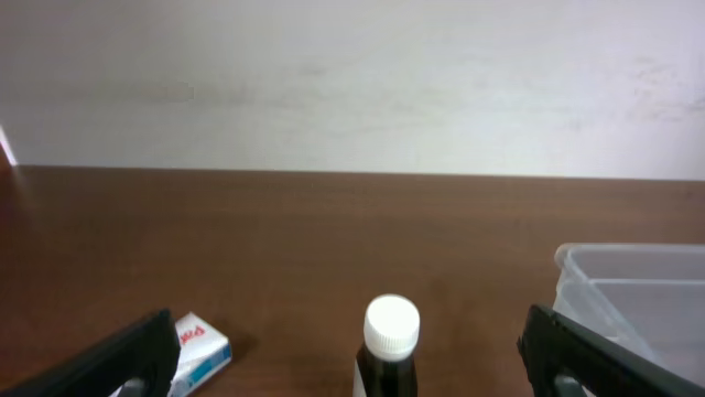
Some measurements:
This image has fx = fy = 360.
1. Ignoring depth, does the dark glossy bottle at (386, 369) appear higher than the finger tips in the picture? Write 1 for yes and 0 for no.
0
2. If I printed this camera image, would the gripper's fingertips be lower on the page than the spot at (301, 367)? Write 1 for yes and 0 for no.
0
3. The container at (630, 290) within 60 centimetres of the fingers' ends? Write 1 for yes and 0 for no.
1
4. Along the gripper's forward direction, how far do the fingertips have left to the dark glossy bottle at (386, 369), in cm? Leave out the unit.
6.1
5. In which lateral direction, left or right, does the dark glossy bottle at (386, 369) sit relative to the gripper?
right
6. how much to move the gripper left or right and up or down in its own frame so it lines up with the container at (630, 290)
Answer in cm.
23.4 right and 12.9 down
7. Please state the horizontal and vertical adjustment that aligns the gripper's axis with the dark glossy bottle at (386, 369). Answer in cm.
1.8 right and 9.4 down
